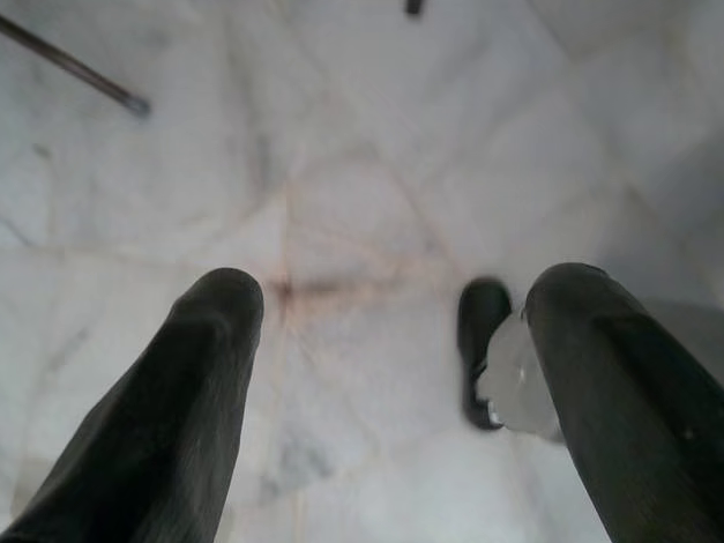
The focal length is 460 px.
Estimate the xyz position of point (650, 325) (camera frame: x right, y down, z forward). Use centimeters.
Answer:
(4.6, 0.9, 7.2)

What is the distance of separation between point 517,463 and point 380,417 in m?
0.182

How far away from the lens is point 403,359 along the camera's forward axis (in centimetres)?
60.4

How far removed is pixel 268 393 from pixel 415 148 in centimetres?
38.7

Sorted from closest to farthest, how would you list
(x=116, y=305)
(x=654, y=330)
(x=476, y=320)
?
(x=654, y=330) → (x=476, y=320) → (x=116, y=305)

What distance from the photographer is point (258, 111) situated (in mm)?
656

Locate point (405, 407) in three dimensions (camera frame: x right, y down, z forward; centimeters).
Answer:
(5.7, 17.7, 59.7)

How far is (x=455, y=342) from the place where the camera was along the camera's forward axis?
0.599 meters

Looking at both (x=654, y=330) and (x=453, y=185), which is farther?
(x=453, y=185)

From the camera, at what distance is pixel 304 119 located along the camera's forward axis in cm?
64.8

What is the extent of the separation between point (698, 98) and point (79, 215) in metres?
0.882

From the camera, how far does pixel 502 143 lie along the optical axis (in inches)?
24.37

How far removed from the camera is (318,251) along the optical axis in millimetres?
629

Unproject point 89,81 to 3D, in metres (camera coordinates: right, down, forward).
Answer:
(-0.379, -0.264, 0.632)

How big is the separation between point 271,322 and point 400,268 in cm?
18.9

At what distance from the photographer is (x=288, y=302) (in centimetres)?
62.7

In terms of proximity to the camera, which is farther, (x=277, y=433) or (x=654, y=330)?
(x=277, y=433)

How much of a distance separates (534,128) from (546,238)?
15.0 centimetres

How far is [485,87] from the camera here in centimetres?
62.8

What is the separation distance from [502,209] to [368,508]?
42.8 centimetres

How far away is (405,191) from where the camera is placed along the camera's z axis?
24.62 inches

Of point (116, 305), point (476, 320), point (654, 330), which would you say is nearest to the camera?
point (654, 330)
